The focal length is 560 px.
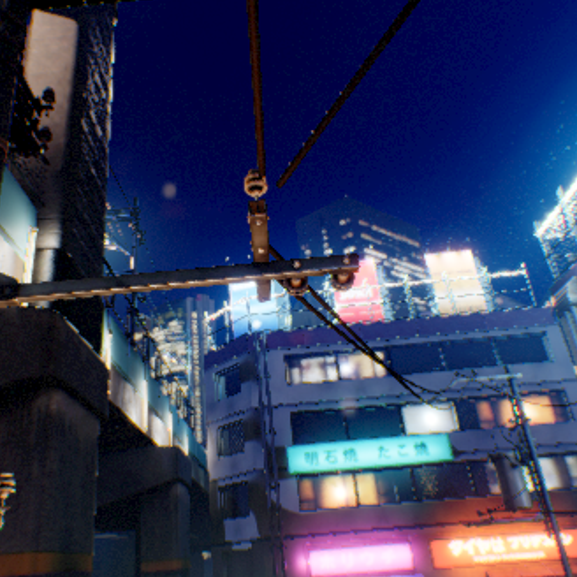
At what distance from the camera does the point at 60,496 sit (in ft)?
32.6

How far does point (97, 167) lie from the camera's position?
14585 mm

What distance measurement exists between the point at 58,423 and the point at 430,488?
21622 mm

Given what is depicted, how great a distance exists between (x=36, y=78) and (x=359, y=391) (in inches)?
823

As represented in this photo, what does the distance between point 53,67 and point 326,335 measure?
19.9 metres

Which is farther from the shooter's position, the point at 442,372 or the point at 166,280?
the point at 442,372

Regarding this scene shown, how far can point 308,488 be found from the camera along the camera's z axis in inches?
1076

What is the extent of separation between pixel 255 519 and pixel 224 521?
2.32 meters

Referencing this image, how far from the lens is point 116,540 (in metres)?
50.5

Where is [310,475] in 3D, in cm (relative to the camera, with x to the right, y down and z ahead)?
(93, 911, 2759)

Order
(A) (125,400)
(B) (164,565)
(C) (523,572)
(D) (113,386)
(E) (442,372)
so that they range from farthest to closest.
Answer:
(E) (442,372) > (C) (523,572) > (B) (164,565) > (A) (125,400) > (D) (113,386)

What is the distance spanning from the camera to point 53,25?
47.2 feet

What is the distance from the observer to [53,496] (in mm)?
9631

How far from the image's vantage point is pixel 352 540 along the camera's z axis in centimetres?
2629

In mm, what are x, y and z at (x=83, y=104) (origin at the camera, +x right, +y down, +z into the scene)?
(-5223, -4633, 13789)

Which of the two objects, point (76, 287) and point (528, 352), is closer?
point (76, 287)

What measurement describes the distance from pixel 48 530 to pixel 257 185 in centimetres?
883

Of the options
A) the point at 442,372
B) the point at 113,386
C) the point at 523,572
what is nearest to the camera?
the point at 113,386

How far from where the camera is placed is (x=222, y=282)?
3.23m

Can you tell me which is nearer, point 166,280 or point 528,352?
point 166,280

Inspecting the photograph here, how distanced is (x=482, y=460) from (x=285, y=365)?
10.5 m

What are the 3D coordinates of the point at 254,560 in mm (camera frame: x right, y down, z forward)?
(-1695, 12423, 25780)

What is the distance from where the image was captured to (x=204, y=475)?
37.0 metres
